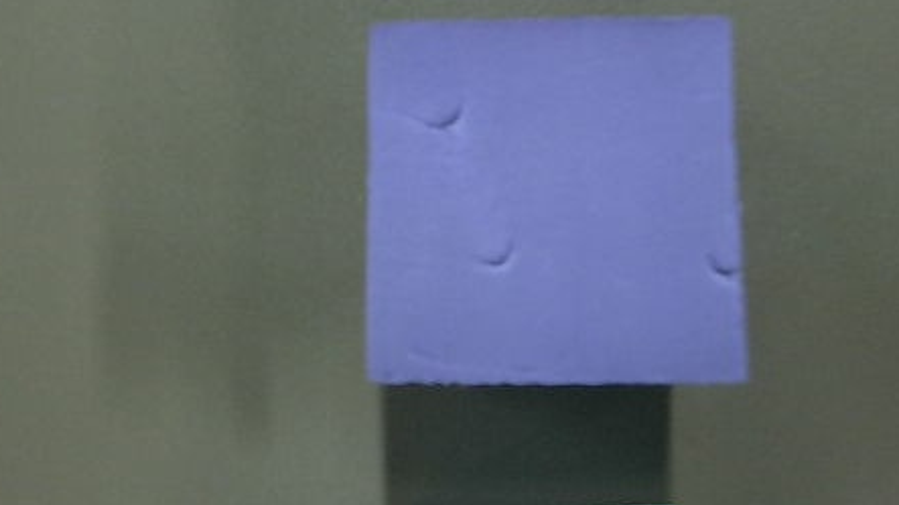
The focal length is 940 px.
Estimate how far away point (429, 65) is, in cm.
15.9
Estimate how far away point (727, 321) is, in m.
0.151
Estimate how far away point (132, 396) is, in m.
0.216
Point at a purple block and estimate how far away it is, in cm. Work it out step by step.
Location: (557, 209)
Endpoints: (370, 200), (735, 200)
Span in the image = 735 - 370 = 365 px
Real span ≈ 6.0 cm
Depth = focal length × real span / span in the image = 940 × 6.0 / 365 = 15.5 cm
